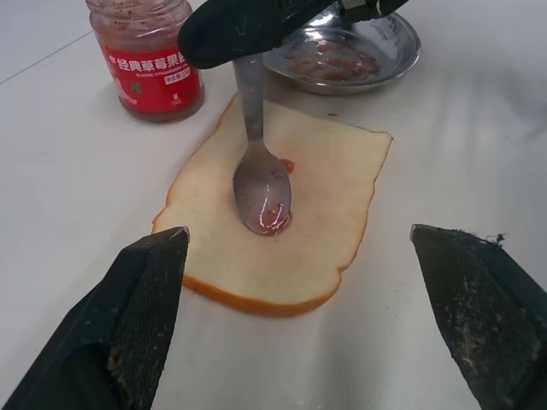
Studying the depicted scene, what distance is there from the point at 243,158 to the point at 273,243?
49mm

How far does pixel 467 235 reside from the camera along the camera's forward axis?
8.2 centimetres

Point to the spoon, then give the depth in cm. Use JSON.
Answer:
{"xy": [261, 183], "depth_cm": 17.4}

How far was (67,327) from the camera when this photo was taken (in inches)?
2.35

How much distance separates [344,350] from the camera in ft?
0.480

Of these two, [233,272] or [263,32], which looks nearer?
[263,32]

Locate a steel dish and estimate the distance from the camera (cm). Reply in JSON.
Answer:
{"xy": [402, 60], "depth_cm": 25.8}

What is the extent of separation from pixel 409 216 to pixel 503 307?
130 mm

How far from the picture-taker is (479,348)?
0.071 meters

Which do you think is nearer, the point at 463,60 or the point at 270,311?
the point at 270,311

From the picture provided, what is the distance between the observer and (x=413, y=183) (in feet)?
0.671

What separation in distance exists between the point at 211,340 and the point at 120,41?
166 mm

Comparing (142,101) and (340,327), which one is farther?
(142,101)

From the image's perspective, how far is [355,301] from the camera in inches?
6.26

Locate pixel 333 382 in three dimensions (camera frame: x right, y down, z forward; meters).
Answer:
(0.025, 0.073, 0.139)

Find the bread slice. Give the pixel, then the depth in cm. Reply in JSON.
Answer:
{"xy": [325, 196], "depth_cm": 18.4}

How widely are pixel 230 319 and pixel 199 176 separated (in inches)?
3.07

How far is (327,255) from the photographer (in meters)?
0.164

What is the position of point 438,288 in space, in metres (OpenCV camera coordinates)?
(0.043, 0.021, 0.088)

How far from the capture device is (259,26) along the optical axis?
4.86 inches
